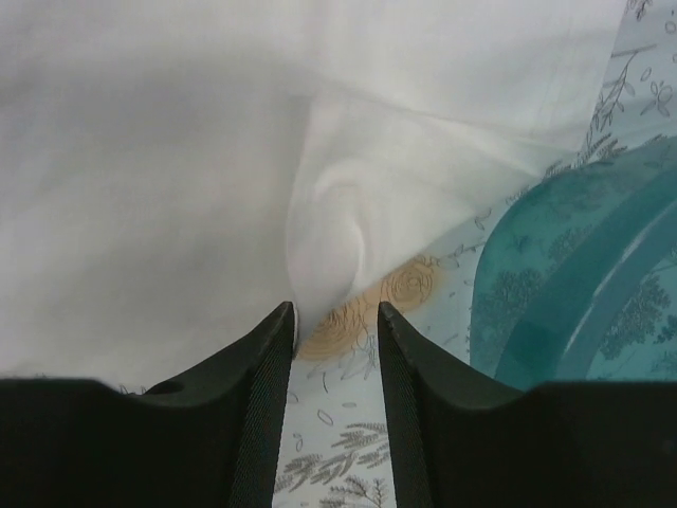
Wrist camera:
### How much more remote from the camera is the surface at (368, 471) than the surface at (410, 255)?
Measured from the camera, the surface at (368, 471) sits behind the surface at (410, 255) by 4.4 centimeters.

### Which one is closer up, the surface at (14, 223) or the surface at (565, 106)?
Measured from the camera, the closer of the surface at (14, 223) and the surface at (565, 106) is the surface at (14, 223).

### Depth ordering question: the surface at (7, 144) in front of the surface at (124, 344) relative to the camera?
yes

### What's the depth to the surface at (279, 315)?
The estimated depth of the surface at (279, 315) from the camera is 12.8 centimeters.

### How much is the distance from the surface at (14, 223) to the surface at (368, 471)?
The Euclidean distance from the surface at (14, 223) to the surface at (368, 471) measures 20.3 centimeters.

